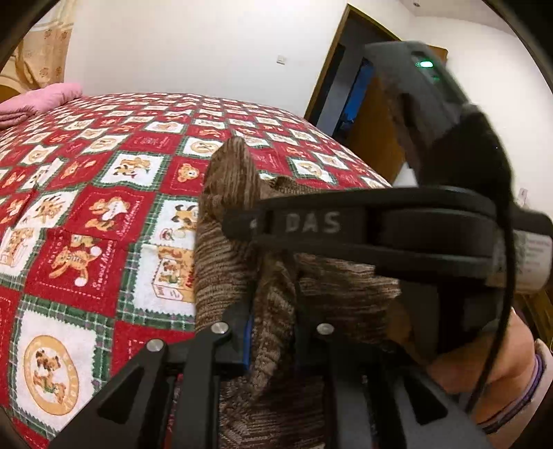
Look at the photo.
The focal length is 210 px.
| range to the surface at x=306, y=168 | 38.1cm |
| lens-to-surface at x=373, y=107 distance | 200.9cm |
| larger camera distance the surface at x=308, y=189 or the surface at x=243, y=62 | The surface at x=243, y=62 |
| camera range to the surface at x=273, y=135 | 51.6cm |
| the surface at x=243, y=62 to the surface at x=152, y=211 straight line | 203.2cm |
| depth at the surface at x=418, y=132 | 5.3cm |
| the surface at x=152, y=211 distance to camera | 17.9cm |
